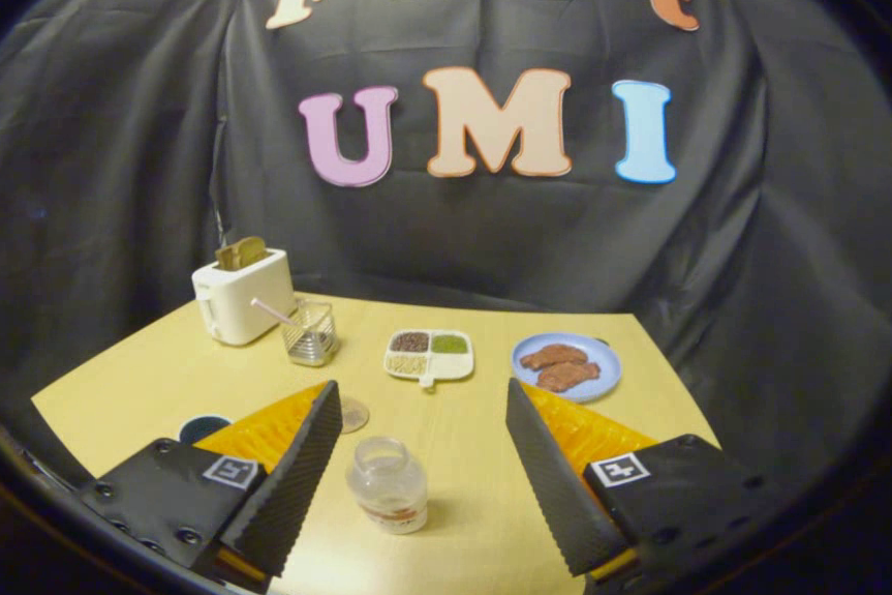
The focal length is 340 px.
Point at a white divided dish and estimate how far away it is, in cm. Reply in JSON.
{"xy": [410, 364], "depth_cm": 51.7}
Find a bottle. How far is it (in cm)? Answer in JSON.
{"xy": [388, 481], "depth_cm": 19.2}
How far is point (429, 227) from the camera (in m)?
0.857
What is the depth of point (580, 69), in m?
0.631
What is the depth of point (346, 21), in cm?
71.6
